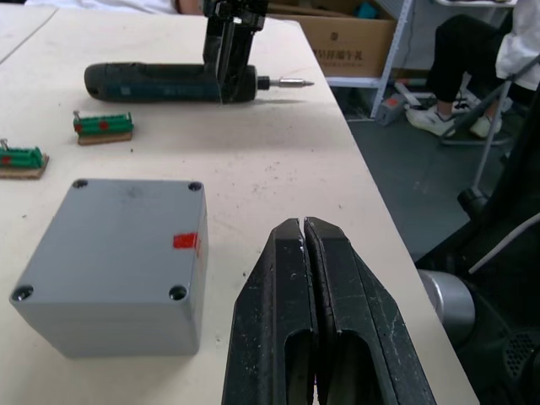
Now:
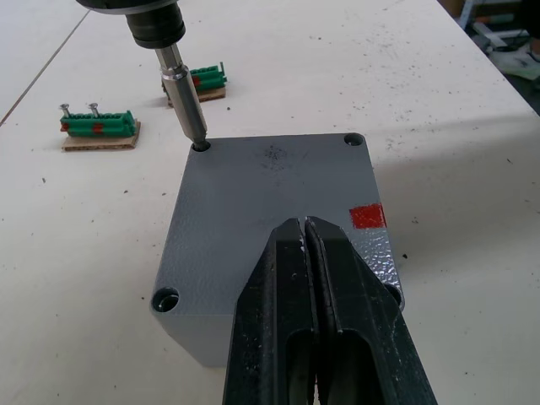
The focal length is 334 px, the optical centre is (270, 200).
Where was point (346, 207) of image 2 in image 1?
[171, 234]
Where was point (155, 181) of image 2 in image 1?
[53, 209]
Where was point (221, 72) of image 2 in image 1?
[128, 120]
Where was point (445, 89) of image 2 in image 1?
[309, 147]
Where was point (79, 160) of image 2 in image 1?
out of view
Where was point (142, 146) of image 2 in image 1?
[47, 178]
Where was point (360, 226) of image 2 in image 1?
[177, 247]
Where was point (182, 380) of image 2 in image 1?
[44, 367]
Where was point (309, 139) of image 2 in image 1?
[161, 185]
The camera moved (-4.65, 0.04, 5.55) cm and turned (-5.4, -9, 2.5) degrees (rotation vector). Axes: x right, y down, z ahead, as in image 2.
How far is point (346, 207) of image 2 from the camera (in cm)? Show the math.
In image 1: (171, 234)
Lens distortion: small
Corrected for the turn = (171, 234) rotated by (5.4, 9, -2.5) degrees = (227, 205)
Disparity in x = 227 - 346 = -119 px
Pixels from centre = 227 - 270 = -43 px
Depth = (focal length * move right - pixels from centre * move ahead) / disparity = (334 * (-4.65) - (-43) * 5.55) / (-119) = (-1553.1 - (-238.65)) / (-119) = -1314.45 / (-119) = 11.0 cm
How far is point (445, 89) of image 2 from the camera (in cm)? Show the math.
In image 1: (309, 147)
Lens distortion: small
Corrected for the turn = (309, 147) rotated by (5.4, 9, -2.5) degrees = (362, 109)
Disparity in x = 362 - 445 = -83 px
Pixels from centre = 362 - 270 = 92 px
Depth = (focal length * move right - pixels from centre * move ahead) / disparity = (334 * (-4.65) - 92 * 5.55) / (-83) = (-1553.1 - 510.6) / (-83) = -2063.7 / (-83) = 24.9 cm
